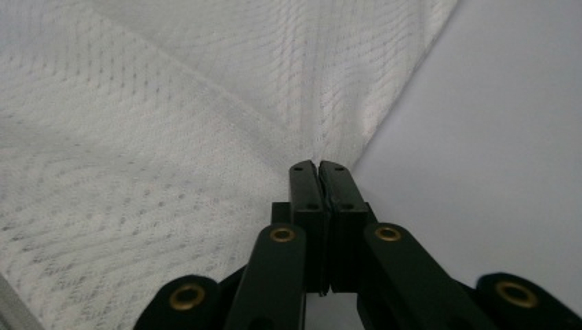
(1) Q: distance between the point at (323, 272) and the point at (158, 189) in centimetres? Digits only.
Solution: 7.5
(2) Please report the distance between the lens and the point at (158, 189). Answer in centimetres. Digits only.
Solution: 11.6
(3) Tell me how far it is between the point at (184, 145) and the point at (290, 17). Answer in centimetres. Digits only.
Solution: 9.6
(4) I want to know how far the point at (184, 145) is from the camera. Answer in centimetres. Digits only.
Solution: 13.1
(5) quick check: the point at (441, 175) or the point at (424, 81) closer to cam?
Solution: point at (441, 175)
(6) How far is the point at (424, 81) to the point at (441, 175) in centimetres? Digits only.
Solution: 5.3
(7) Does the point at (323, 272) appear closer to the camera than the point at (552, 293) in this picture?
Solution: Yes.
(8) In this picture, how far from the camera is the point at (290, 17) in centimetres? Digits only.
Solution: 16.9
